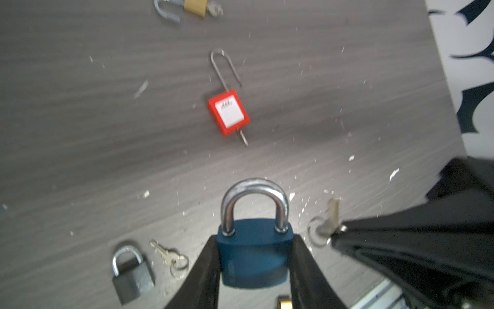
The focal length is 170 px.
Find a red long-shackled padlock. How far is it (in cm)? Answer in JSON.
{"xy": [225, 106], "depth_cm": 22.1}
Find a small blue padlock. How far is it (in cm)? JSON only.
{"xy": [254, 243], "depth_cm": 7.9}
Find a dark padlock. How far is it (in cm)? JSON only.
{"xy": [132, 281], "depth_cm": 18.1}
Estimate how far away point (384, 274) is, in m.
0.110
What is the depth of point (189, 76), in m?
0.229
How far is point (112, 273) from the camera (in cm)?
18.4
